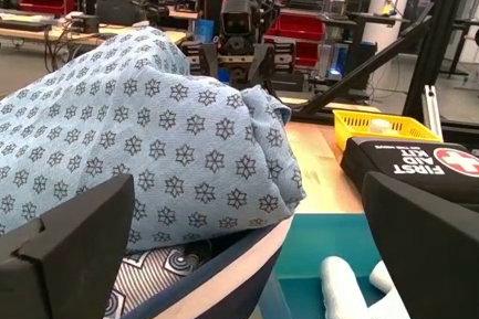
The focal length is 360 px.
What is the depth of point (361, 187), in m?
0.485
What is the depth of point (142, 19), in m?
2.727
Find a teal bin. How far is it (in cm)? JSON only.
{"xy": [325, 235], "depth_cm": 33.2}
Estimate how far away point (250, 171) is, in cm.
16.1
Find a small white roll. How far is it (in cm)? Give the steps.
Position in the image: (345, 304)
Edge pixels: (324, 294), (360, 289)
Span in the image = √((360 − 324)² + (294 − 289)²) = 36 px
Real span ≈ 2.9 cm
Distance = focal length × real span / span in the image = 360 × 2.9 / 36 = 29.0 cm
